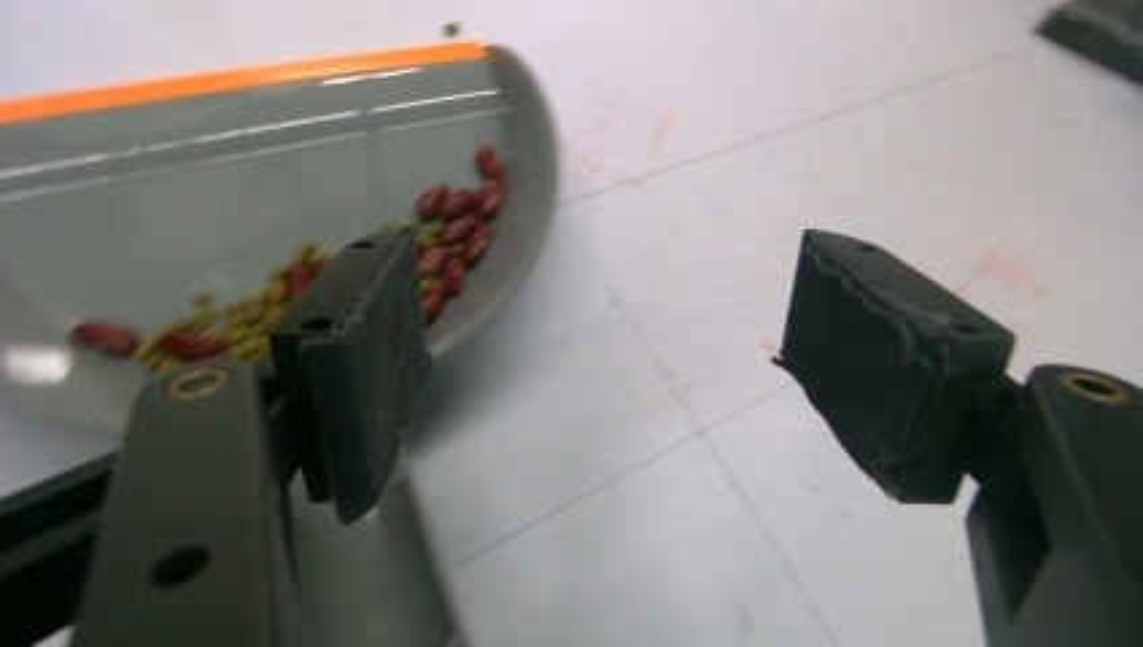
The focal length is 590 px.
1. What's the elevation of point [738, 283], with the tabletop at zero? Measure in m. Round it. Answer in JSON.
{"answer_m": 0.00}
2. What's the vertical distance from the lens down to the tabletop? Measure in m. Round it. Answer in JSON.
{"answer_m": 0.16}
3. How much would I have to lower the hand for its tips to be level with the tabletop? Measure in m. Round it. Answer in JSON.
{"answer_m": 0.07}
